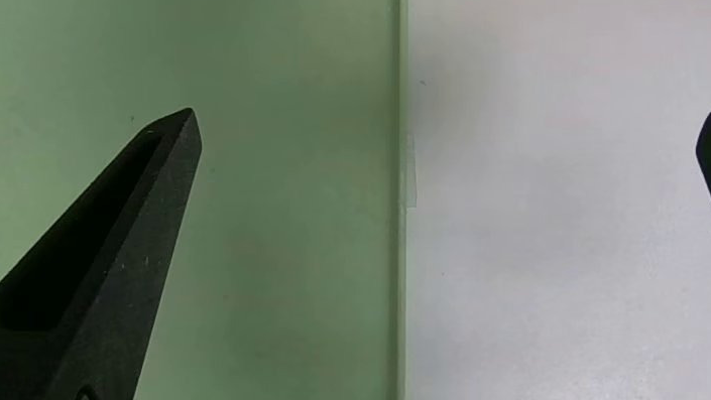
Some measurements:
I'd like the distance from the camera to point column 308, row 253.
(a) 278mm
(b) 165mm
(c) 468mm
a
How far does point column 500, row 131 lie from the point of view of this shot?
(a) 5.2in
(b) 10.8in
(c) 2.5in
b
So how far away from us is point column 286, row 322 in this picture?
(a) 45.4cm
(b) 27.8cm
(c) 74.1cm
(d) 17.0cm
b
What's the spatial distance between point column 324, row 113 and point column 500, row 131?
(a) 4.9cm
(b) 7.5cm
b
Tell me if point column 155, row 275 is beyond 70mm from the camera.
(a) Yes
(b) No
a
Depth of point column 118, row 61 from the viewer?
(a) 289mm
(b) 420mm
a
